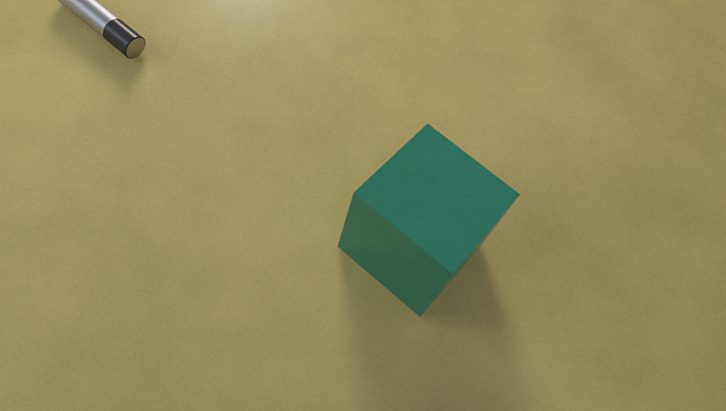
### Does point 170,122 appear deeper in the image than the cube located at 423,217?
yes

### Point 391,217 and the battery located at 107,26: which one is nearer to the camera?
point 391,217

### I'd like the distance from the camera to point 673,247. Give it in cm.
25.1 cm

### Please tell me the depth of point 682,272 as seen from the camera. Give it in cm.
24.5 cm

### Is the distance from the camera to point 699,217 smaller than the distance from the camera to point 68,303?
no

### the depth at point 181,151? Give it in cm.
23.4 cm

